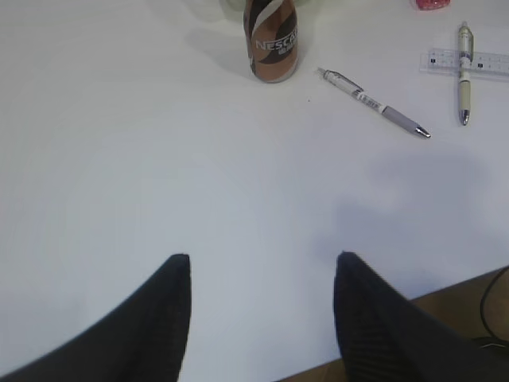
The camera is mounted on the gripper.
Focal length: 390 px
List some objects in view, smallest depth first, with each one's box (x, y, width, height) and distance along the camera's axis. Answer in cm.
1. brown Nescafe bottle: [244, 0, 53, 83], 39.5 cm
2. clear plastic ruler: [420, 49, 89, 32], 43.7 cm
3. pen: [458, 21, 16, 105], 45.2 cm
4. pen: [318, 68, 113, 70], 45.2 cm

